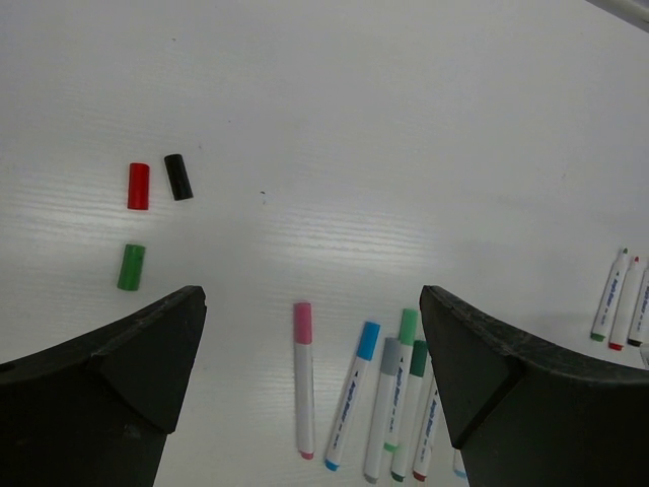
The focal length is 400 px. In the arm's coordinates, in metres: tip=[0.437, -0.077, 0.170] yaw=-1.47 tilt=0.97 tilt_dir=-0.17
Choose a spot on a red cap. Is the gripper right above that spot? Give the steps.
Red cap: pixel (138, 172)
Spot straight below the gripper: (242, 277)
Offset right in the picture ≈ -0.069 m
Offset up in the picture ≈ 0.069 m
Picture right, in the arm's axes = (cos(yaw), sin(yaw)) = (cos(-1.47), sin(-1.47)) = (0.101, -0.995)
Picture up, in the arm's axes = (-sin(yaw), cos(yaw)) = (0.995, 0.101)
Move = offset right · picture right + offset up · picture up = -0.069 · (0.101, -0.995) + 0.069 · (0.995, 0.101) = (0.062, 0.076) m
Target = tip + move = (0.437, -0.077) + (0.062, 0.076) = (0.499, -0.001) m
Distance to move = √(0.062² + 0.076²) = 0.098 m
Lined up (within 0.02 m)? 0.098 ≥ 0.02, so no
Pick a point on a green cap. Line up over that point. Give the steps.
Green cap: pixel (134, 253)
Spot straight below the gripper: (242, 277)
Offset right in the picture ≈ -0.072 m
Offset up in the picture ≈ 0.017 m
Picture right, in the arm's axes = (cos(yaw), sin(yaw)) = (cos(-1.47), sin(-1.47)) = (0.101, -0.995)
Picture up, in the arm's axes = (-sin(yaw), cos(yaw)) = (0.995, 0.101)
Move = offset right · picture right + offset up · picture up = -0.072 · (0.101, -0.995) + 0.017 · (0.995, 0.101) = (0.010, 0.073) m
Target = tip + move = (0.437, -0.077) + (0.010, 0.073) = (0.447, -0.004) m
Distance to move = √(0.010² + 0.073²) = 0.074 m
Lined up already (within 0.02 m)? 0.074 ≥ 0.02, so no
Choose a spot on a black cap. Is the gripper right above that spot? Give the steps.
Black cap: pixel (174, 162)
Spot straight below the gripper: (242, 277)
Offset right in the picture ≈ -0.047 m
Offset up in the picture ≈ 0.078 m
Picture right, in the arm's axes = (cos(yaw), sin(yaw)) = (cos(-1.47), sin(-1.47)) = (0.101, -0.995)
Picture up, in the arm's axes = (-sin(yaw), cos(yaw)) = (0.995, 0.101)
Move = offset right · picture right + offset up · picture up = -0.047 · (0.101, -0.995) + 0.078 · (0.995, 0.101) = (0.073, 0.055) m
Target = tip + move = (0.437, -0.077) + (0.073, 0.055) = (0.510, -0.022) m
Distance to move = √(0.073² + 0.055²) = 0.091 m
Lined up (within 0.02 m)? 0.091 ≥ 0.02, so no
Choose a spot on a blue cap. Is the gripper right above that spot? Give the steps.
Blue cap: pixel (370, 332)
Spot straight below the gripper: (242, 277)
Offset right in the picture ≈ 0.105 m
Offset up in the picture ≈ -0.047 m
Picture right, in the arm's axes = (cos(yaw), sin(yaw)) = (cos(-1.47), sin(-1.47)) = (0.101, -0.995)
Picture up, in the arm's axes = (-sin(yaw), cos(yaw)) = (0.995, 0.101)
Move = offset right · picture right + offset up · picture up = 0.105 · (0.101, -0.995) + (-0.047) · (0.995, 0.101) = (-0.036, -0.109) m
Target = tip + move = (0.437, -0.077) + (-0.036, -0.109) = (0.401, -0.186) m
Distance to move = √((-0.036)² + (-0.109)²) = 0.115 m
Lined up (within 0.02 m)? 0.115 ≥ 0.02, so no
